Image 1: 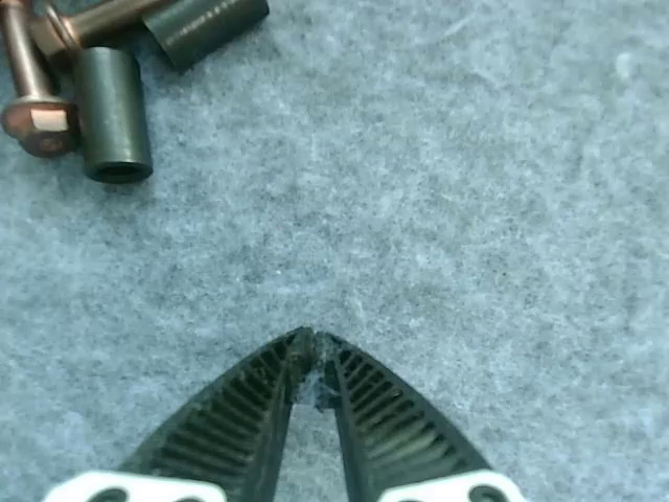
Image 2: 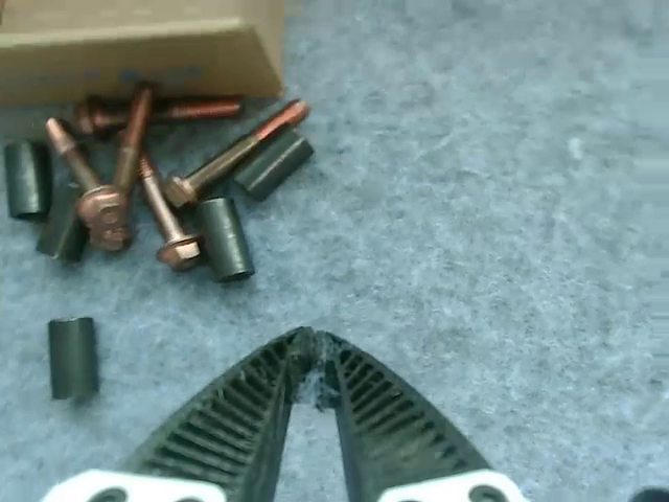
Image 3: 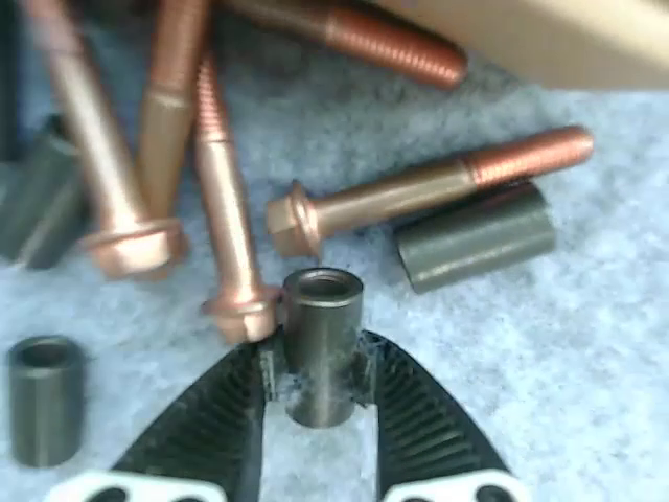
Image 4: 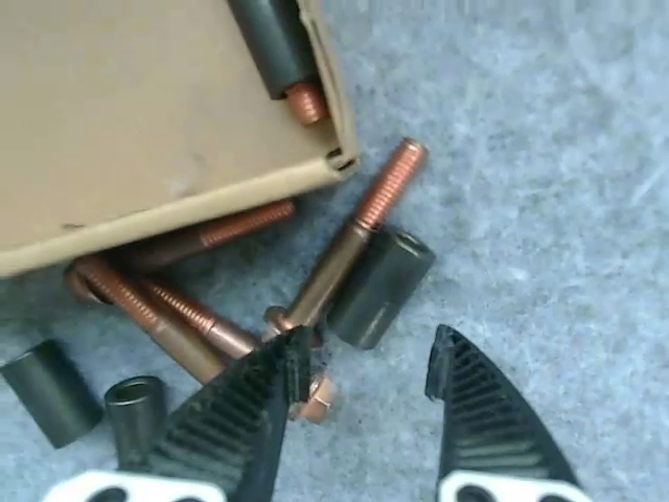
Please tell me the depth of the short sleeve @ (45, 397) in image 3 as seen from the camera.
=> The short sleeve @ (45, 397) in image 3 is at a depth of 127 mm.
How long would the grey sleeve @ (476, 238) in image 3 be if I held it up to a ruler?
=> Tip to tip, the grey sleeve @ (476, 238) in image 3 measures about 37 mm.
